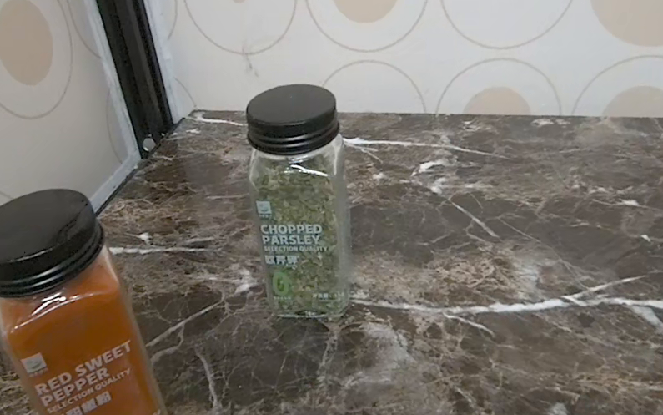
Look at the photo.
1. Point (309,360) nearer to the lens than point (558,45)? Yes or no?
yes
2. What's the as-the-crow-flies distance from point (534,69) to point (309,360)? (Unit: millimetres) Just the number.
319
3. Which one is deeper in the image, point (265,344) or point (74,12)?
point (74,12)
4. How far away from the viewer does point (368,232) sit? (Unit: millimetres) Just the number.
352
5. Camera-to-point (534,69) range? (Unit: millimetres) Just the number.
471
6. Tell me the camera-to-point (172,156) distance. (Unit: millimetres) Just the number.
453
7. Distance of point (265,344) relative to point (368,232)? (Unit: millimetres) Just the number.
101
